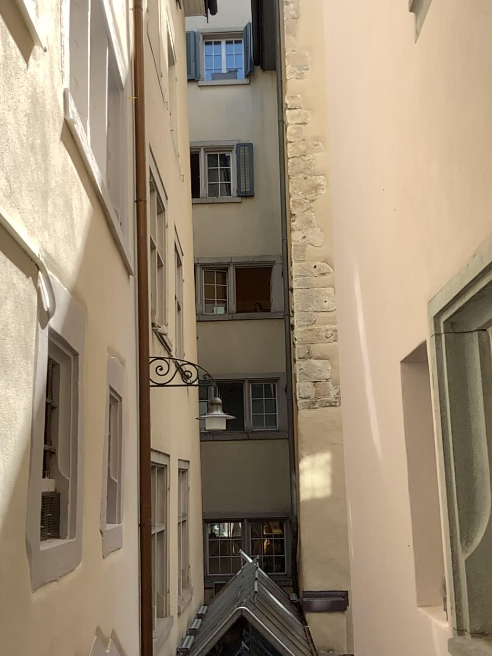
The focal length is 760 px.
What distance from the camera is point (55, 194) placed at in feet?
12.1

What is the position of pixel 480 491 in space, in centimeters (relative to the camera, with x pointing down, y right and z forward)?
(62, 90, 289)

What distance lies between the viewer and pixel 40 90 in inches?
133

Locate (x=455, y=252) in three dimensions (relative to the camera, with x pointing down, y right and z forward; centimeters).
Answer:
(-27, 76, 276)

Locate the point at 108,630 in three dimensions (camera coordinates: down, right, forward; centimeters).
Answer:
(172, -78, 425)

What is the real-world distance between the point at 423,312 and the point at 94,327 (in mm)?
1981

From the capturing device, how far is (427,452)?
360 cm

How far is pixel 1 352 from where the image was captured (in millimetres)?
2651

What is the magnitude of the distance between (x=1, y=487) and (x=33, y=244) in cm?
102

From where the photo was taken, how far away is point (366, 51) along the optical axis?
15.0ft

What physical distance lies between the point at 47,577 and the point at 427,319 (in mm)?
1957

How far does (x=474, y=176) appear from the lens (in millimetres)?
2547

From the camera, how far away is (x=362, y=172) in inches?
193

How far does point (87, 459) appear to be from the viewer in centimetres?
416

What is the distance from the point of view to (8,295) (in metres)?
2.76

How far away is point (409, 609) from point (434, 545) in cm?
41
